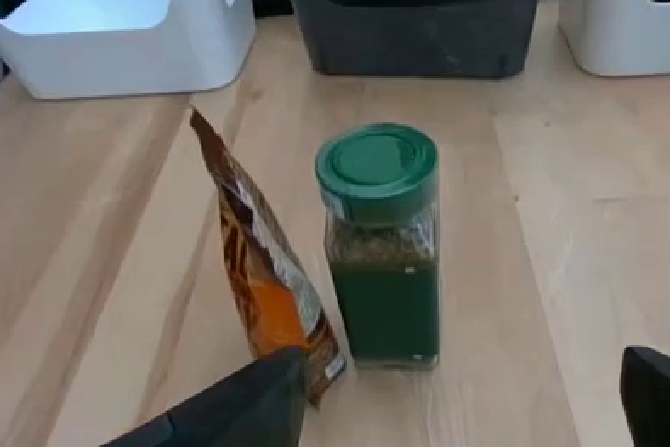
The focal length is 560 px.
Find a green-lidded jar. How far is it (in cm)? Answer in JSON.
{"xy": [380, 245], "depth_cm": 20.2}
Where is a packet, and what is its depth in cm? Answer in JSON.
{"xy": [267, 288], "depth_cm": 19.3}
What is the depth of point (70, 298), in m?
0.304
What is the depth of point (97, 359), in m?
0.276
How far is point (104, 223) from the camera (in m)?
0.346
